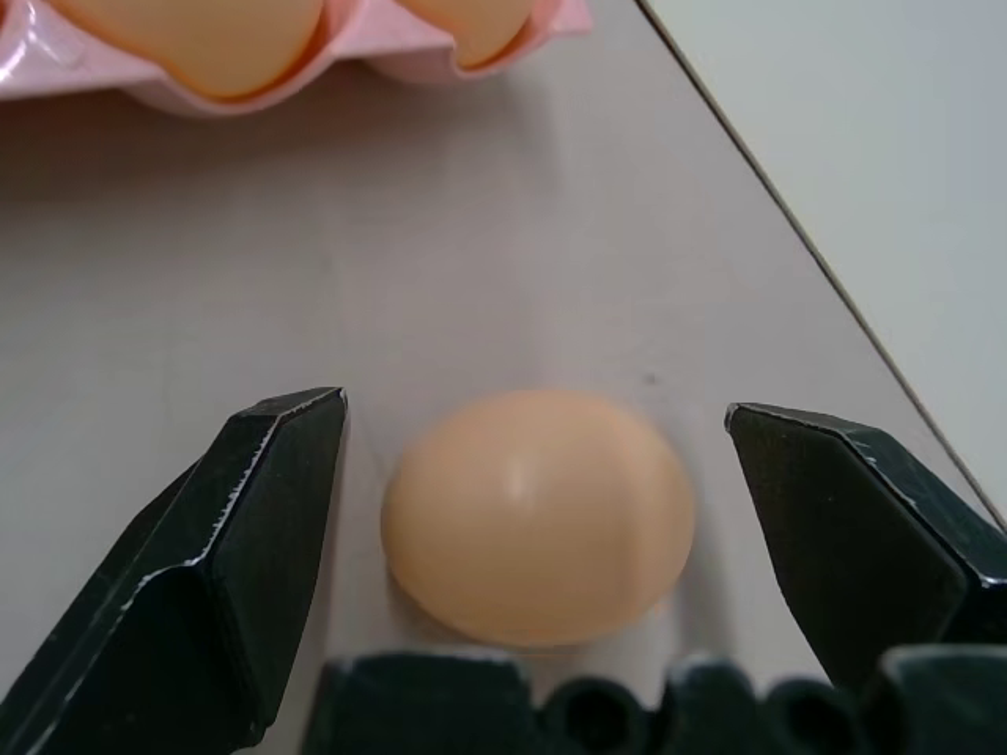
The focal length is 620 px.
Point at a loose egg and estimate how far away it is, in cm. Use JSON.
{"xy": [538, 516], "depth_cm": 8.2}
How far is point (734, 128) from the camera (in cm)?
17.2
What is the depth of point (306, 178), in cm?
11.8
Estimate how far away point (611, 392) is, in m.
0.13
